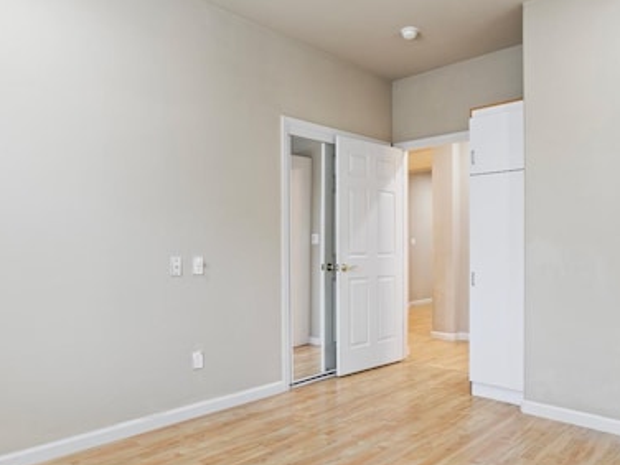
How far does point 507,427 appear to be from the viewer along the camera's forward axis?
9.95 feet

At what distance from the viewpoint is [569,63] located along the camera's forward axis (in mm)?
3120

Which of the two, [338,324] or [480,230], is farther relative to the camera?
[338,324]

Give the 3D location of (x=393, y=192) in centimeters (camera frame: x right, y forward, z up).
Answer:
(86, 500, 40)

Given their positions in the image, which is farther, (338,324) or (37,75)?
(338,324)

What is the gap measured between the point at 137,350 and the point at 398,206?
278 centimetres

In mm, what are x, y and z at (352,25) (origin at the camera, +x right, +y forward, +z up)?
(355, 4000, 1618)

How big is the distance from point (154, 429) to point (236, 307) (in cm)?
98

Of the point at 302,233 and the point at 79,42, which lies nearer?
the point at 79,42

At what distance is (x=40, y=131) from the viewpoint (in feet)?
10.1

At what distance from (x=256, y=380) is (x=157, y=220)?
1.44 metres

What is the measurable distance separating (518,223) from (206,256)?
229 centimetres

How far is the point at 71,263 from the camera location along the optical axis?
3.14 metres

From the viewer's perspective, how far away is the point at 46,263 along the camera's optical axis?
306cm

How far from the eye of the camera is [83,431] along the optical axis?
313 centimetres

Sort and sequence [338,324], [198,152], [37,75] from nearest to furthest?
[37,75] → [198,152] → [338,324]

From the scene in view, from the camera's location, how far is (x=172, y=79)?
3.62 m

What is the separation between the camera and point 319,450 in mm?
2873

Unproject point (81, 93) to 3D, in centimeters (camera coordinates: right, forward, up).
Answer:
(-130, 323, 81)

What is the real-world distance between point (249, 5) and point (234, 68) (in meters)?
0.45

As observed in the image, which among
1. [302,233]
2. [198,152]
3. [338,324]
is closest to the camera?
[198,152]

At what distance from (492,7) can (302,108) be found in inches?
67.0

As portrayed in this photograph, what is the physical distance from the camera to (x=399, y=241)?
5006 millimetres
